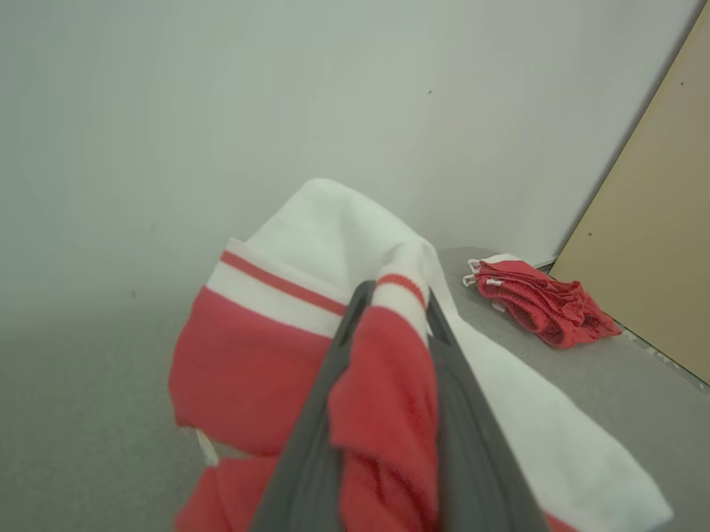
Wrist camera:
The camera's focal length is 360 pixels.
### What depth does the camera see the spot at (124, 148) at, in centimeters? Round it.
35 centimeters.

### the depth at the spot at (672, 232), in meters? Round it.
1.01 meters.

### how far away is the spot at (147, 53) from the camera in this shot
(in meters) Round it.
0.32 meters.

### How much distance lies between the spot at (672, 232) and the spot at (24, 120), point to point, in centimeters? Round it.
142 centimeters.

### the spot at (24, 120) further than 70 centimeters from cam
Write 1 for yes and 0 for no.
0

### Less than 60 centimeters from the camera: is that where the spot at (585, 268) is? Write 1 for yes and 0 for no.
0

